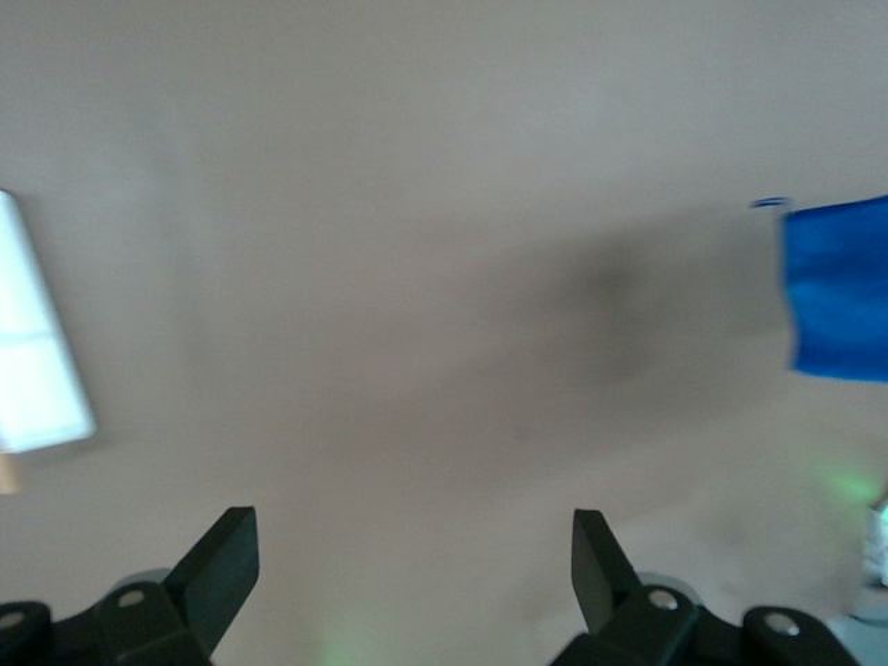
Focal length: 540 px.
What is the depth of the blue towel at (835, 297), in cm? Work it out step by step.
Physical span: about 16.2 cm
Opposite edges: (835, 206), (835, 376)
Apparent span = 376 - 206 = 170 px
Depth = focal length * physical span / apparent span = 540 * 16.2 / 170 = 51.5 cm
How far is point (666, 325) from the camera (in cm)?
68.9
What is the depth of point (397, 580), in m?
0.661
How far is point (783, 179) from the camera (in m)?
0.692
